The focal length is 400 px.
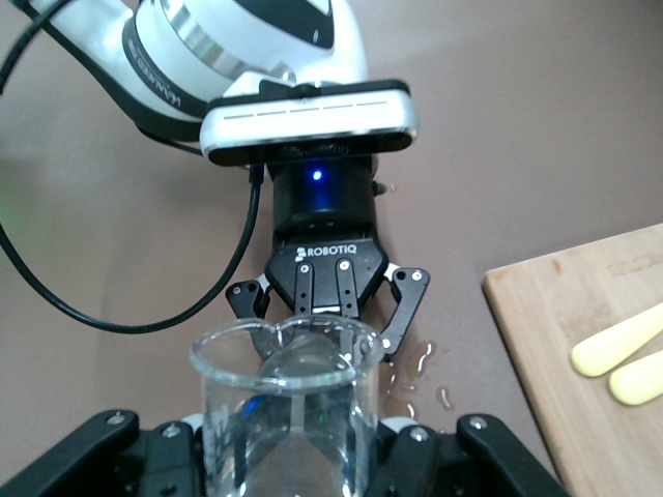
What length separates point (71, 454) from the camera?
0.090 meters

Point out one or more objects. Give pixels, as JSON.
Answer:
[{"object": "beaker", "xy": [284, 414]}]

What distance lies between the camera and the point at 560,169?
1.183 feet

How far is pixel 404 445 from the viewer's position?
10.2 centimetres

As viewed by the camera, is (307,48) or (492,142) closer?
(307,48)

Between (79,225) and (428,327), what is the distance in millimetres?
408

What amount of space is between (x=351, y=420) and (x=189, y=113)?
0.215 m

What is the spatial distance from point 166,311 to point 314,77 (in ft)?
0.878

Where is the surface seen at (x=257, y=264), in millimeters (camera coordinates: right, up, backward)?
(-74, -14, -385)

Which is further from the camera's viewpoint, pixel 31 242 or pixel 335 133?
pixel 31 242

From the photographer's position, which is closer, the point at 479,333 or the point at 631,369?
the point at 631,369

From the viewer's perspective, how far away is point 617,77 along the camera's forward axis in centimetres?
39.3

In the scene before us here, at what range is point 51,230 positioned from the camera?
46.8cm

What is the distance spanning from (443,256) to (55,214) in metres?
0.453

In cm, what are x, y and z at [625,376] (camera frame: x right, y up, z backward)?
(18.6, -8.1, -25.4)

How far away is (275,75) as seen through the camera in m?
0.225

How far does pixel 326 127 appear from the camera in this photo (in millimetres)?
199

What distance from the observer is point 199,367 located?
112 mm
